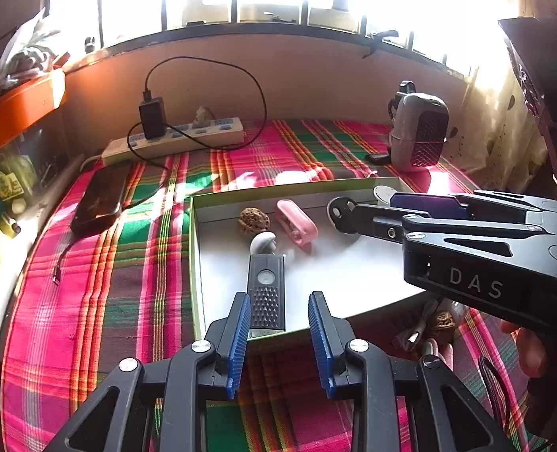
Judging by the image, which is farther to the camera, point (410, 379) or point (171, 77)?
point (171, 77)

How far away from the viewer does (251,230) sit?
0.217 metres

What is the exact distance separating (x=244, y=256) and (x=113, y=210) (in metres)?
0.171

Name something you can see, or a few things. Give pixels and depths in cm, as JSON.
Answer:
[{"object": "pink case", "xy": [297, 221], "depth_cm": 22.1}, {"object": "white knob", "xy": [262, 243], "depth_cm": 20.0}, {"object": "dark phone", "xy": [101, 199], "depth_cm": 25.8}, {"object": "walnut", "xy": [253, 221], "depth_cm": 21.4}]

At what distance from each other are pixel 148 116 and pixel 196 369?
40.2 cm

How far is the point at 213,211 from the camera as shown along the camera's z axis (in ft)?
0.788

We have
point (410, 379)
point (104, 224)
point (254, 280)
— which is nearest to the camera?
point (410, 379)

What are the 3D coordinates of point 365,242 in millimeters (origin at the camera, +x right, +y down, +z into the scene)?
(88, 16, 238)

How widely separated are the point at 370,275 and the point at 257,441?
165mm

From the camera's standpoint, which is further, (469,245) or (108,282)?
(108,282)

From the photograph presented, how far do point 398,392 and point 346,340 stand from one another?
2.8 centimetres

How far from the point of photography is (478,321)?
16.8 cm

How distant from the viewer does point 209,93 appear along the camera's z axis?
1.419ft

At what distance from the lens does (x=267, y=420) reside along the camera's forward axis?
12.0 centimetres

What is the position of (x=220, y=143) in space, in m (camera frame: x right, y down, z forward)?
(-0.097, -0.138, 0.385)

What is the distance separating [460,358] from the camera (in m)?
0.144

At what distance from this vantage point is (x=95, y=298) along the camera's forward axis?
0.566ft

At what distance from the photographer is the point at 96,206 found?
24.7cm
